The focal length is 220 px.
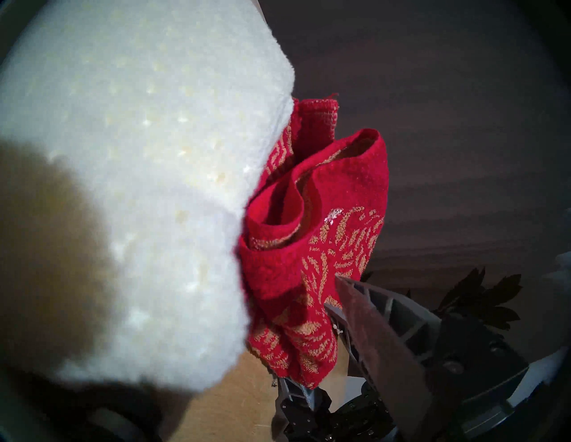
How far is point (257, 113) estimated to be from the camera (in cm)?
7.2

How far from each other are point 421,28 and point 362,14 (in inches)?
7.27

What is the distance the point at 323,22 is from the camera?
1.904 ft

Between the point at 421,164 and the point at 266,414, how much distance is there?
920 millimetres

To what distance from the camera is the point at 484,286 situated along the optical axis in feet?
3.60

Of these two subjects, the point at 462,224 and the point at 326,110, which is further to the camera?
the point at 462,224

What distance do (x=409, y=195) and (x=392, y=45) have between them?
0.57 metres

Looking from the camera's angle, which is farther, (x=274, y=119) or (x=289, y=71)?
(x=289, y=71)

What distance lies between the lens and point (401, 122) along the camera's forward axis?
71.7cm

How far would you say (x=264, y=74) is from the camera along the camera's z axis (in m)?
0.08

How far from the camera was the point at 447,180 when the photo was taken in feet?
2.60

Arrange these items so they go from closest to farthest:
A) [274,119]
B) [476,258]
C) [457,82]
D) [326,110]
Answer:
[274,119] < [326,110] < [457,82] < [476,258]

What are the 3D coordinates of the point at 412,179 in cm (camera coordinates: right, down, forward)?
(52.7, -16.4, 83.4)

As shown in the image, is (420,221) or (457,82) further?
(420,221)

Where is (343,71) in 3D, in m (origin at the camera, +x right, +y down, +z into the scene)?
(0.205, -0.493, 0.666)

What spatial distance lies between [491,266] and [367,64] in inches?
47.87

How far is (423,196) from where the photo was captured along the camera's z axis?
868 mm

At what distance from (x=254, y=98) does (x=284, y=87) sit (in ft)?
0.11

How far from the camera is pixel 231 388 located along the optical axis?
12.2 centimetres

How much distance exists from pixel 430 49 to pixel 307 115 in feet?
2.54

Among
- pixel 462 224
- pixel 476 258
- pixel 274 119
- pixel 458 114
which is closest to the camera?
pixel 274 119

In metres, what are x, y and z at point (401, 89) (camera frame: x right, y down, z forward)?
(0.397, -0.433, 0.648)

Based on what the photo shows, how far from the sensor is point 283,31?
62.4 centimetres
